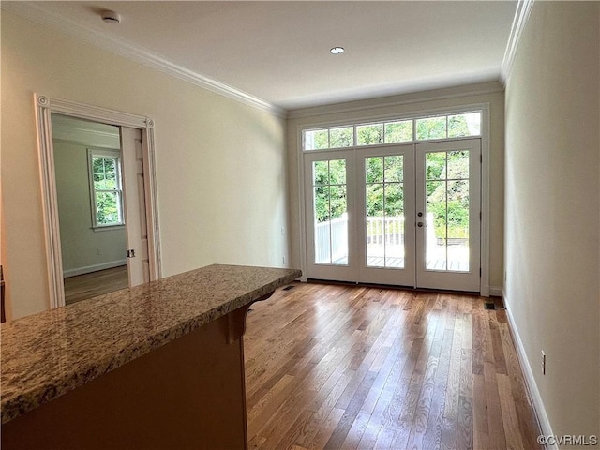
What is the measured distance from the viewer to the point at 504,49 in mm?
3355

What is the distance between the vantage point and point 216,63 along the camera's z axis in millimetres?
3516

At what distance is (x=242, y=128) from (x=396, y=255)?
8.86 ft

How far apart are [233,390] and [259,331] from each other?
7.51ft

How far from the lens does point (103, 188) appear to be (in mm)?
7160

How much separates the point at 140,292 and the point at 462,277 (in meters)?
4.49

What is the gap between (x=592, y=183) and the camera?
4.09 ft

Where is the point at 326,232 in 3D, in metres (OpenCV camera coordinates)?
(0.41, 0.11, 5.58)

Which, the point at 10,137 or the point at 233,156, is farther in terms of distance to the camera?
the point at 233,156

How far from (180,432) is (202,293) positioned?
45 centimetres

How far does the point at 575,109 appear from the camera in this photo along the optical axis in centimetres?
144

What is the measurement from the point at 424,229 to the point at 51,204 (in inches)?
163

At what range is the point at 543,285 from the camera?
6.82 feet

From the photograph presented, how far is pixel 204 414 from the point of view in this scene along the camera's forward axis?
1.26 metres

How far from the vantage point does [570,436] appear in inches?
59.7

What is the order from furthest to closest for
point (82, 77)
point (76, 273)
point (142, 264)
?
point (76, 273)
point (142, 264)
point (82, 77)

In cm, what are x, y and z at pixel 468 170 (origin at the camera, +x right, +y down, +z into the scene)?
(212, -69, 461)

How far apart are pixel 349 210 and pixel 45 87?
151 inches

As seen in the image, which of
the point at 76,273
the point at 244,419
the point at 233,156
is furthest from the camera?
the point at 76,273

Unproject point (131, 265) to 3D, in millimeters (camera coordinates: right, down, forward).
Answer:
(-1499, 363, 3260)

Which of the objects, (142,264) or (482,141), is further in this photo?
(482,141)

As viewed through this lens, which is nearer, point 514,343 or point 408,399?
point 408,399

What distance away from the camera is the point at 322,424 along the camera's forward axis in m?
2.14
